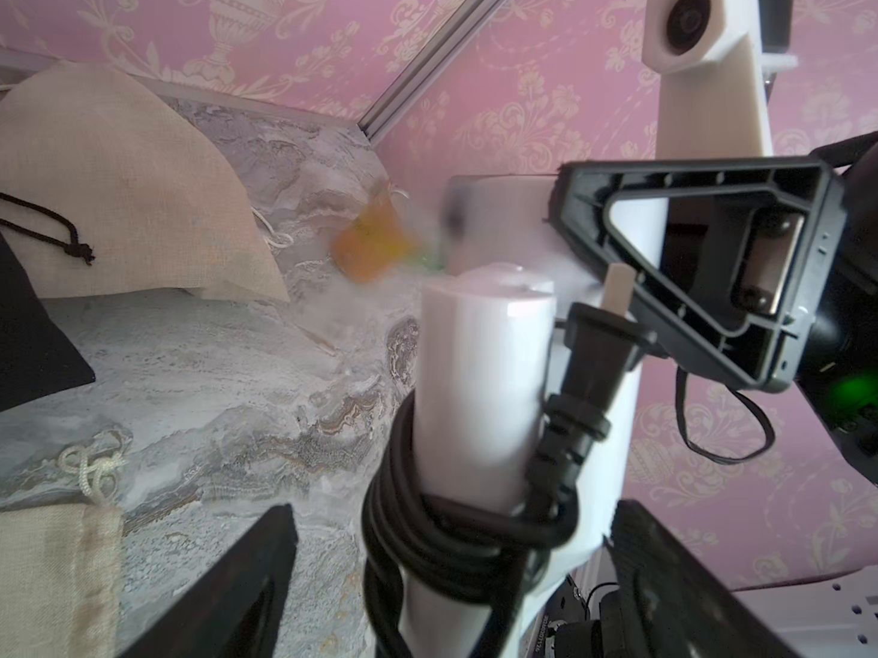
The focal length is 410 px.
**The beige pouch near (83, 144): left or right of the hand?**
left

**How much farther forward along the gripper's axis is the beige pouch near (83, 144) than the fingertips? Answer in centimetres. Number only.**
24.4

